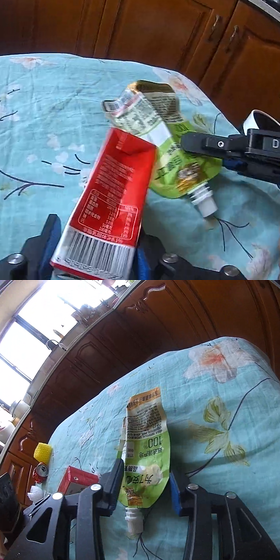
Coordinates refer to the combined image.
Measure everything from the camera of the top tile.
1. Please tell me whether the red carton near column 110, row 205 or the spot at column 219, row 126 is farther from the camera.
The spot at column 219, row 126 is further.
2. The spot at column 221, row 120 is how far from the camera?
Looks like 317 mm.
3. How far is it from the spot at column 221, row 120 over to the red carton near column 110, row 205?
Approximately 265 mm.
